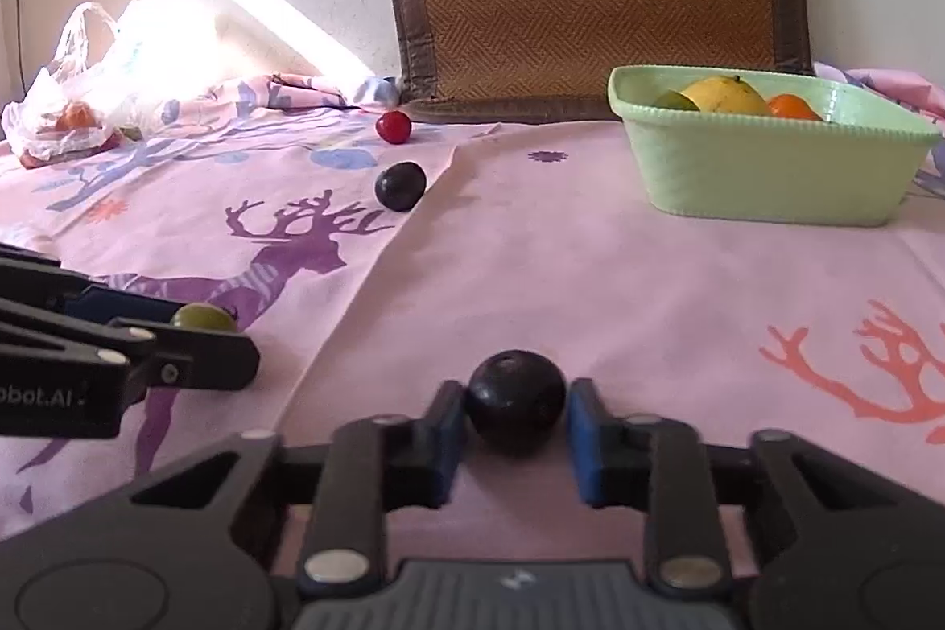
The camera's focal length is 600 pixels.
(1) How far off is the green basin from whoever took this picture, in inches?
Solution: 10.0 inches
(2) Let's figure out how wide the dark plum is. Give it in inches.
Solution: 0.9 inches
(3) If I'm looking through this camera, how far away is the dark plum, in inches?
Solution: 5.5 inches
